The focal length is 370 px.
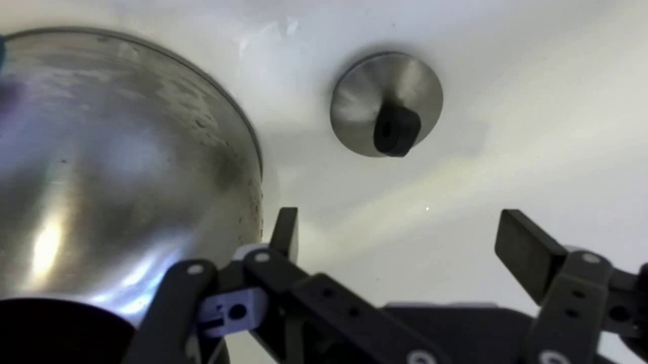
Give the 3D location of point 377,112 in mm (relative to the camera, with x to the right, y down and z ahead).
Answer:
(34, -47, 244)

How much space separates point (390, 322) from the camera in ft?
0.26

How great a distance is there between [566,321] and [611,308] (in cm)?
4.7

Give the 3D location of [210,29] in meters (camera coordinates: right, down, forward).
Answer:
(-0.064, -0.085, 0.206)

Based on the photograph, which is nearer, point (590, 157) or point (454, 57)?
point (454, 57)

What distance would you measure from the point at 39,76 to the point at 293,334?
0.534 ft

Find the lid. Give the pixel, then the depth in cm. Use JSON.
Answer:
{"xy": [361, 103], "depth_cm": 24.0}

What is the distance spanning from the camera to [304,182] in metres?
0.29

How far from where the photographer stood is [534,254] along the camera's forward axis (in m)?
0.13

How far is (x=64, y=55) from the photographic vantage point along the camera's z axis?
0.584 feet

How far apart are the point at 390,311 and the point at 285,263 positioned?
3.5cm

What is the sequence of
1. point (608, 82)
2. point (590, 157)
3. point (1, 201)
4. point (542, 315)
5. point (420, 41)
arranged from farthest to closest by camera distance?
point (590, 157), point (608, 82), point (420, 41), point (1, 201), point (542, 315)

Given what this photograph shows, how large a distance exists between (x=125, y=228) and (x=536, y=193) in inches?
12.13

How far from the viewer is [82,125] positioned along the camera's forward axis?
0.513ft

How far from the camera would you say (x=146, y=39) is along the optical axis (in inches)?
8.12

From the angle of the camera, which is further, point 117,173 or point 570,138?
point 570,138

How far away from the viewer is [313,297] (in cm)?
8.9

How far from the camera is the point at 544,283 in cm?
12.7
